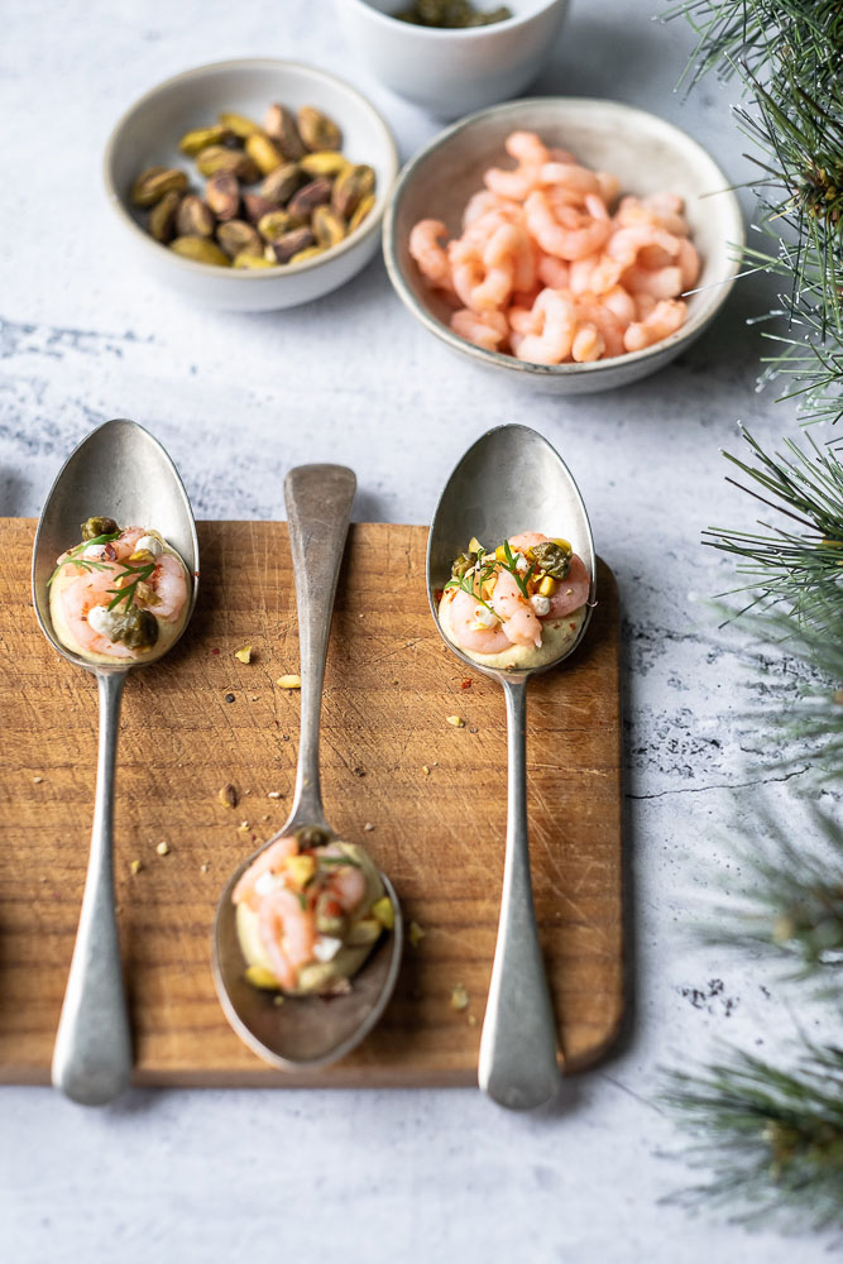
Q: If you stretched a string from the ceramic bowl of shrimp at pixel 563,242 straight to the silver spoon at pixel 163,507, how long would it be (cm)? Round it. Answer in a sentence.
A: The segment joining the ceramic bowl of shrimp at pixel 563,242 and the silver spoon at pixel 163,507 has a length of 14 centimetres.
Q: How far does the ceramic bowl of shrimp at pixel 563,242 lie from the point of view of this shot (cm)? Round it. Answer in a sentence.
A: The photo places the ceramic bowl of shrimp at pixel 563,242 at a depth of 50 centimetres.
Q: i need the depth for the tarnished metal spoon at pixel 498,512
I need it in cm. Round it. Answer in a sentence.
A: The distance between the lens and the tarnished metal spoon at pixel 498,512 is 48 centimetres.
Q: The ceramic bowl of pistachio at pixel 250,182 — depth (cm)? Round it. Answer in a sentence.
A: The ceramic bowl of pistachio at pixel 250,182 lies at roughly 55 centimetres from the camera.
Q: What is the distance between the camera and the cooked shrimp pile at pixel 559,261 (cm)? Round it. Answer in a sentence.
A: The estimated depth of the cooked shrimp pile at pixel 559,261 from the camera is 51 centimetres.
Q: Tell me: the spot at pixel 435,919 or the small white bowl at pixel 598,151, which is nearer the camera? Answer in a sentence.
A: Comparing the spot at pixel 435,919 and the small white bowl at pixel 598,151, the smaller distance from the camera belongs to the spot at pixel 435,919.
